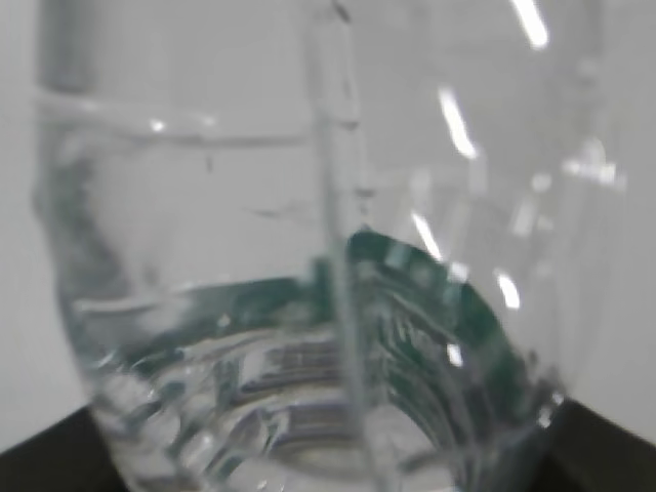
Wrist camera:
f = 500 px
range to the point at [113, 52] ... 30.6cm.
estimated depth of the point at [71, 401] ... 32.1cm.
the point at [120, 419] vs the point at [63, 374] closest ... The point at [120, 419].
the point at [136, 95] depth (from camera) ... 30.0cm.
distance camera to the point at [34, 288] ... 29.7cm.
